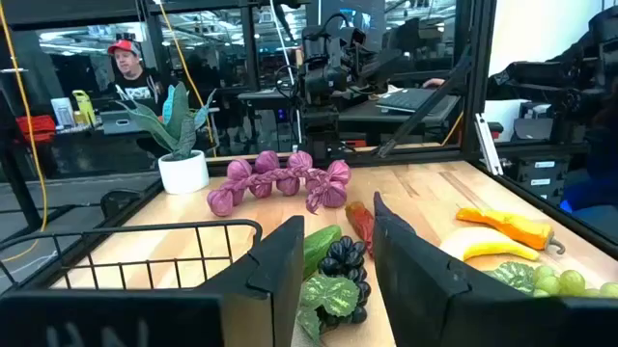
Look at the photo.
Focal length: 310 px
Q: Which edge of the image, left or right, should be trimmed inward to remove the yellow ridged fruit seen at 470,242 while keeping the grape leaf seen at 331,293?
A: right
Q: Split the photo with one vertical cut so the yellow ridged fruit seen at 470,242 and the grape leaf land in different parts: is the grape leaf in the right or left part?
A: left
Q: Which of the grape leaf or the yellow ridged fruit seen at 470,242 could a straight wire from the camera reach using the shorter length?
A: the grape leaf
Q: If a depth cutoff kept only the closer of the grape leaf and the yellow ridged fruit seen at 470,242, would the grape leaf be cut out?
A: no
